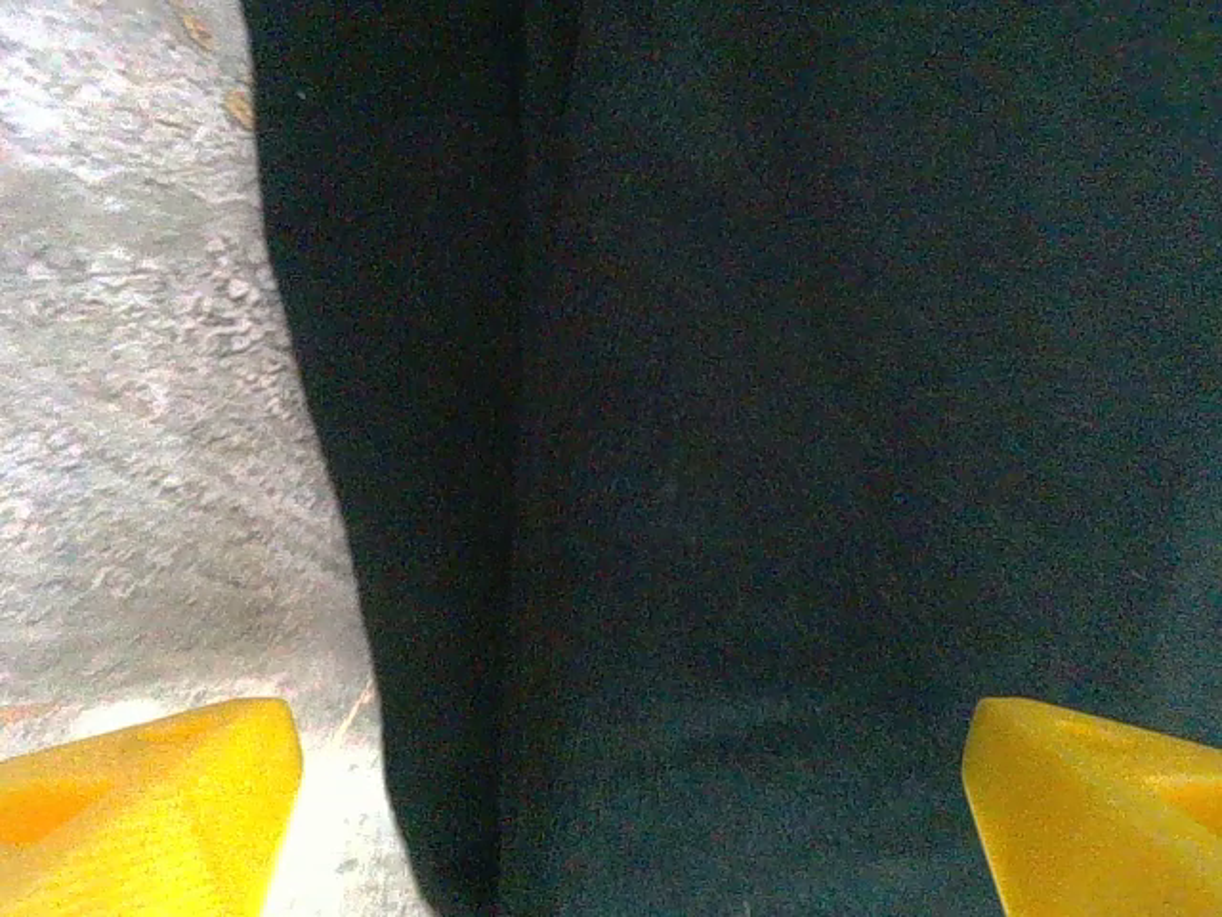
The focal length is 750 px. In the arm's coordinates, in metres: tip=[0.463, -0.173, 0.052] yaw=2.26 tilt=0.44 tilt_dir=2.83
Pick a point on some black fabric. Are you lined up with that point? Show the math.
Black fabric: pixel (757, 348)
Going straight down, the gripper lands at: (565, 647)
Error right in the picture ≈ 0.031 m
Error up in the picture ≈ 0.046 m
Picture right, in the arm's axes = (cos(yaw), sin(yaw)) = (cos(2.26), sin(2.26)) = (-0.636, 0.772)
Picture up, in the arm's axes = (-sin(yaw), cos(yaw)) = (-0.772, -0.636)
Move = error right × picture right + error up × picture up = 0.031 × (-0.636, 0.772) + 0.046 × (-0.772, -0.636) = (-0.055, -0.005) m
New position = tip + move = (0.463, -0.173) + (-0.055, -0.005) = (0.408, -0.178) m
Distance to move = √((-0.055)² + (-0.005)²) = 0.055 m
Lined up (within 0.02 m)? 0.055 ≥ 0.02, so no
